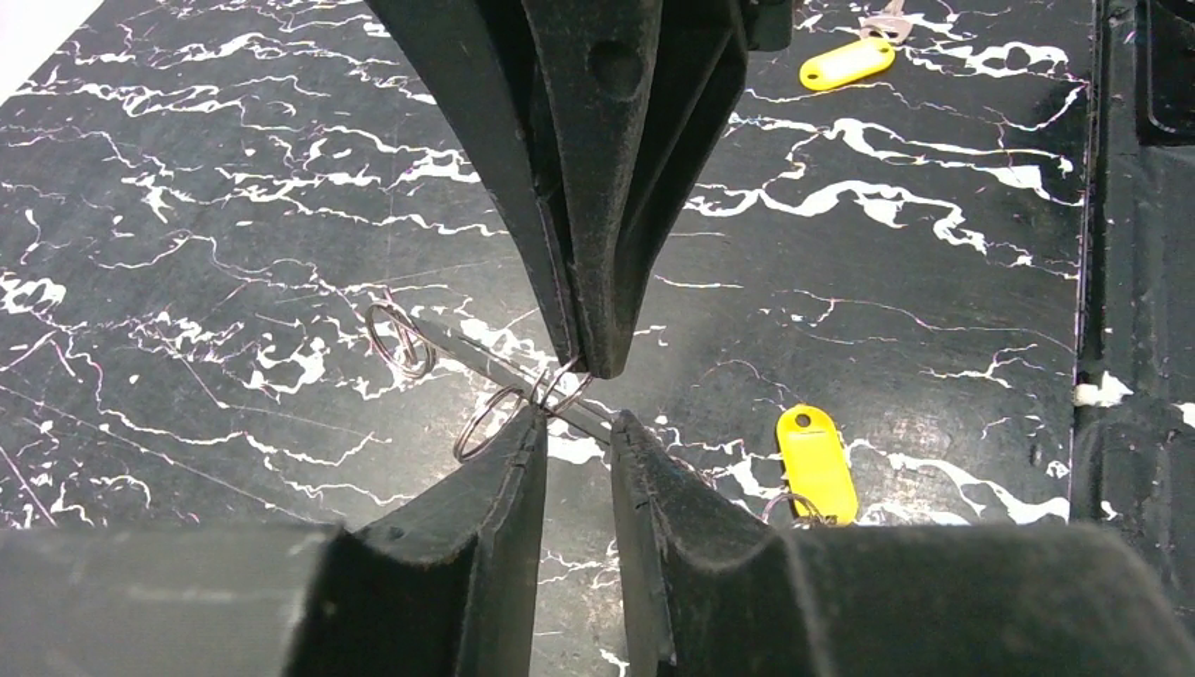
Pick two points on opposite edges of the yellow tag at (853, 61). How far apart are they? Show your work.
Actual span ≈ 5.0 cm
Edges: (801, 81), (892, 47)
Span in pixels = √((892 - 801)² + (81 - 47)²) = 97 px
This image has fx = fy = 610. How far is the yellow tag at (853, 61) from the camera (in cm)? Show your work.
Depth = focal length · actual span / span in pixels = 610 · 5.0 / 97 = 31.4 cm
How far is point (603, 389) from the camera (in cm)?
26.2
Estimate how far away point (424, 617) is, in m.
0.051
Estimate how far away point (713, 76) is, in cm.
12.7
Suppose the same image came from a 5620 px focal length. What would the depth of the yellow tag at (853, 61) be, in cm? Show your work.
Depth = focal length · actual span / span in pixels = 5620 · 5.0 / 97 = 289.7 cm
